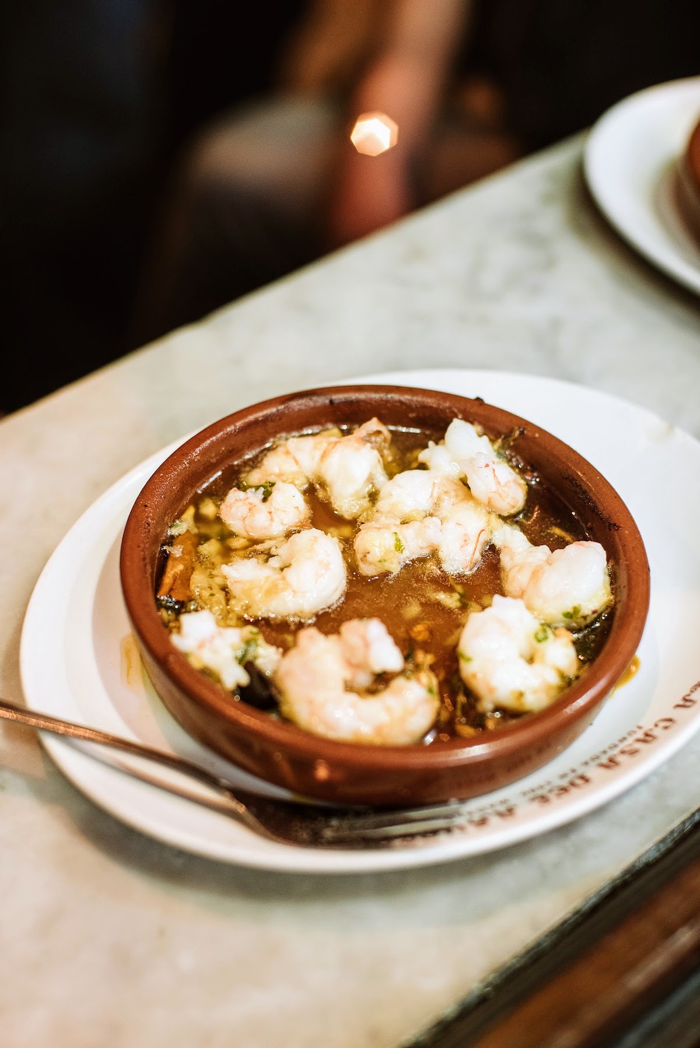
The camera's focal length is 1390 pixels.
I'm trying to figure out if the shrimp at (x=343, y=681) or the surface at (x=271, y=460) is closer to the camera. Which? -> shrimp at (x=343, y=681)
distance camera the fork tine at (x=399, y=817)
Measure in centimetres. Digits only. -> 38
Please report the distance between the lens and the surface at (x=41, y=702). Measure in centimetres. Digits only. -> 41
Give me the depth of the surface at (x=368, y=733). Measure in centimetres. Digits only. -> 38
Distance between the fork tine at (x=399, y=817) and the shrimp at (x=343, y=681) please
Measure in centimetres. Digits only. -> 4
